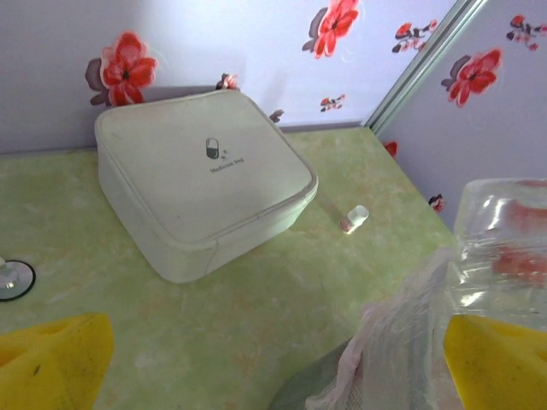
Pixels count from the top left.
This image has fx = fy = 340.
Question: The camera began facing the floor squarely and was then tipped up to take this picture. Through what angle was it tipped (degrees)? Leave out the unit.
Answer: 43

